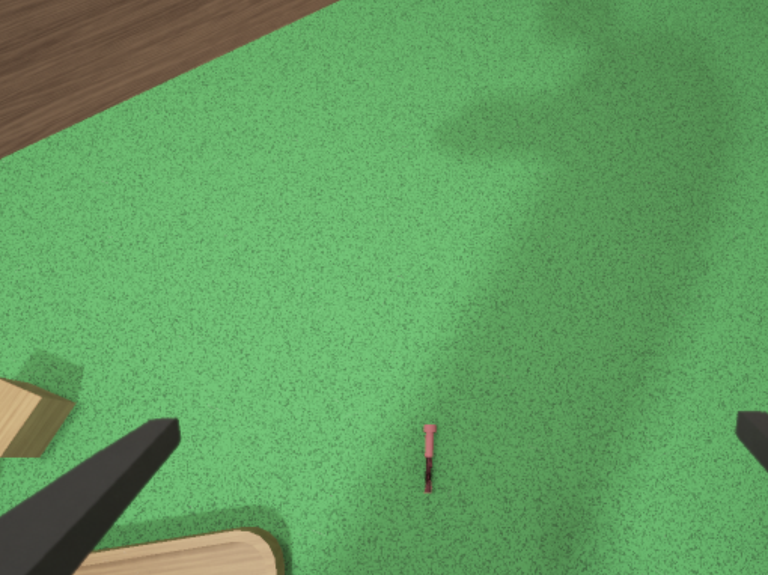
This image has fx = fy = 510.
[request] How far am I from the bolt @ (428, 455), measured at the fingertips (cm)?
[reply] Approximately 29.2 cm.
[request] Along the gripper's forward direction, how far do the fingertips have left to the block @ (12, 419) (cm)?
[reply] Approximately 20.2 cm.
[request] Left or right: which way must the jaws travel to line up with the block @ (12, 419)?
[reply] Left.
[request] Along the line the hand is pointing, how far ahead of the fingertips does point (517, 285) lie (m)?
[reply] Approximately 0.321 m.
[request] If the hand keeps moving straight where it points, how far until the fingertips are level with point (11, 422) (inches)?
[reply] Approximately 7.9 in.
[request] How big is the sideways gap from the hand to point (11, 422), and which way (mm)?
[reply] 279 mm left.
